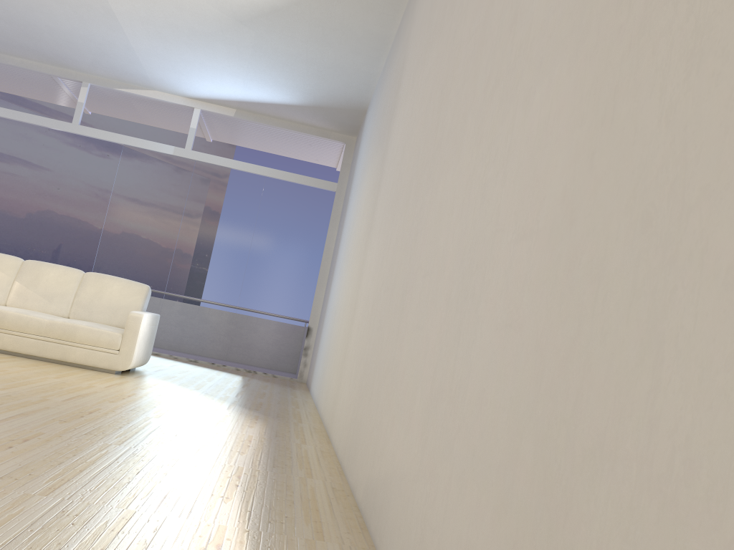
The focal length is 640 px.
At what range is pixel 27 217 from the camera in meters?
12.9

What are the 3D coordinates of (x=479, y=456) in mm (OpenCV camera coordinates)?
(235, 378, 1323)

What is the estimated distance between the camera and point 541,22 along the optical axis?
60.2 inches

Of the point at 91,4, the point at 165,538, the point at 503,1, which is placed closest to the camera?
the point at 165,538

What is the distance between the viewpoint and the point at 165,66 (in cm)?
794

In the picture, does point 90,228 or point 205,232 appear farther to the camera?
point 90,228

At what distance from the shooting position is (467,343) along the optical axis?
158 centimetres

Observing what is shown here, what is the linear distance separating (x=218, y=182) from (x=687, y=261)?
8.62 metres

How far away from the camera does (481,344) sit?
1.47 m

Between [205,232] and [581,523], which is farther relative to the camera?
[205,232]

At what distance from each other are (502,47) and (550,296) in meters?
1.00

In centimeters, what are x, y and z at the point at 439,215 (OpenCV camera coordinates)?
(25, -21, 225)

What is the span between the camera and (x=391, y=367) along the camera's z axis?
2.55 m

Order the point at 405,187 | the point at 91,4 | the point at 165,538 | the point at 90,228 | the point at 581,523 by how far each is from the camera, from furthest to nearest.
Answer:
the point at 90,228, the point at 91,4, the point at 405,187, the point at 165,538, the point at 581,523

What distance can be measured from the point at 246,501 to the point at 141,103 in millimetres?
8192

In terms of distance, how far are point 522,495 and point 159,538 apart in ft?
3.97

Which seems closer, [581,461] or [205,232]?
[581,461]

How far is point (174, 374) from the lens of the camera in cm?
647

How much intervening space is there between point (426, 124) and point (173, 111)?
7338 millimetres

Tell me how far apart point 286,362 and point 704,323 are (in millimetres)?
8338

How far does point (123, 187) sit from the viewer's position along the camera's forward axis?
344 inches

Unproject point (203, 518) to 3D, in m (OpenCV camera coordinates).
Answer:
(-0.54, 0.80, 2.09)

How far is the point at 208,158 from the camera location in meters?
8.90
